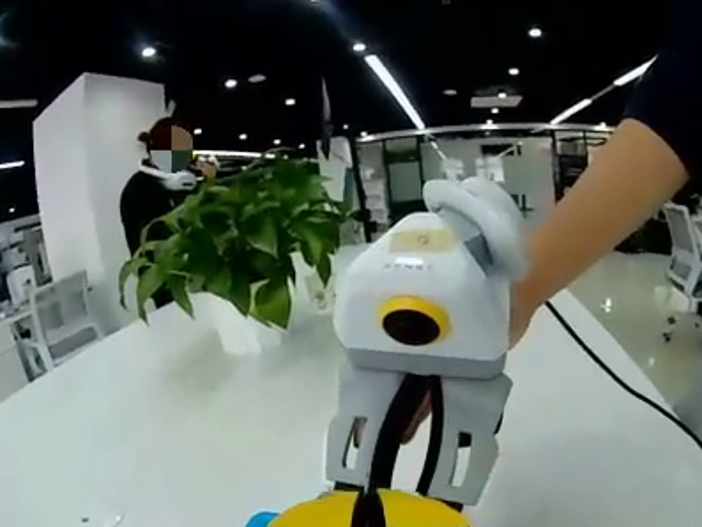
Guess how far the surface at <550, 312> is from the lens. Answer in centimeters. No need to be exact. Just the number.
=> 62
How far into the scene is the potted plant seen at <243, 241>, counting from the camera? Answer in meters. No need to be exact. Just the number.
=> 0.53
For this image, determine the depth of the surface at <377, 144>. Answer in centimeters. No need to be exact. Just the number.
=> 561
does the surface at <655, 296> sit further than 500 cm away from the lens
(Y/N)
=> N.
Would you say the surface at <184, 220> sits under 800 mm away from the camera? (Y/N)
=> Y.
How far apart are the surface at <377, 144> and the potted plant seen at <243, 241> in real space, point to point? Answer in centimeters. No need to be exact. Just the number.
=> 543
